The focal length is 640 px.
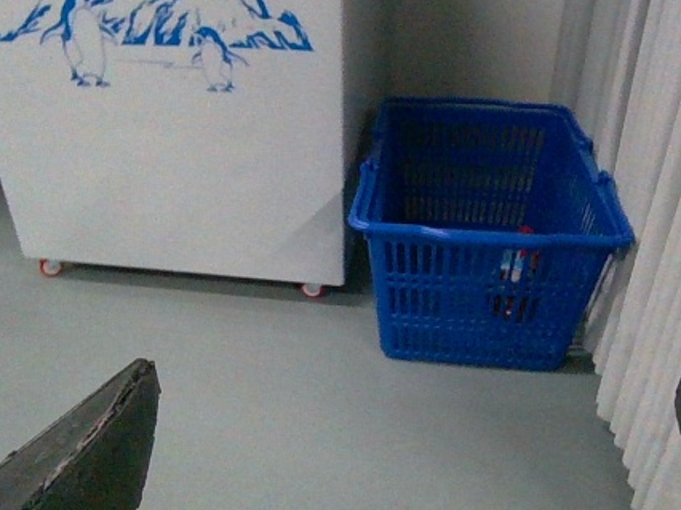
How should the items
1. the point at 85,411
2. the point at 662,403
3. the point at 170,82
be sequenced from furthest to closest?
the point at 170,82
the point at 662,403
the point at 85,411

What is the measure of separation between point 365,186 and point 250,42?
233mm

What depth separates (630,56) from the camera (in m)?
0.74

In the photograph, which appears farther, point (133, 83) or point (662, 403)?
point (133, 83)

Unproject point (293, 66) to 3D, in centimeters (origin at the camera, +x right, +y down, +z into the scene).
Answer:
(-5.9, -23.6, 79.4)

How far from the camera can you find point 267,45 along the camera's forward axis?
78.3 centimetres

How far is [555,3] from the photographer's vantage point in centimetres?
100.4

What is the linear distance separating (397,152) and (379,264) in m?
0.32

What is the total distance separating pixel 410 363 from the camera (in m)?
0.91

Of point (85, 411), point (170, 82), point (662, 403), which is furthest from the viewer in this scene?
point (170, 82)

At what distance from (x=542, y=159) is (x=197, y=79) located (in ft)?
1.88

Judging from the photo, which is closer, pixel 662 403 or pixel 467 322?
pixel 662 403

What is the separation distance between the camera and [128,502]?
3.62 inches

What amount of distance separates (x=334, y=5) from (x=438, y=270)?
13.85 inches

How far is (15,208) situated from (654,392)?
2.979 ft

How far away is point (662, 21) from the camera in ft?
2.05

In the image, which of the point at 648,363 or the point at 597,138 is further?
the point at 597,138

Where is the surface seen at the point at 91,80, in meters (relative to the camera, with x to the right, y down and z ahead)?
(-0.328, -0.231, 0.845)

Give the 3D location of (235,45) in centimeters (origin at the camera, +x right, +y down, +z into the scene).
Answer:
(-13.0, -26.0, 78.9)

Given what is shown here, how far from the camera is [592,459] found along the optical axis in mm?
768

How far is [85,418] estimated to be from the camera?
85 mm

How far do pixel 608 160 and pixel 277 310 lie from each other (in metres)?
0.53

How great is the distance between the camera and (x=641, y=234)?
27.44 inches
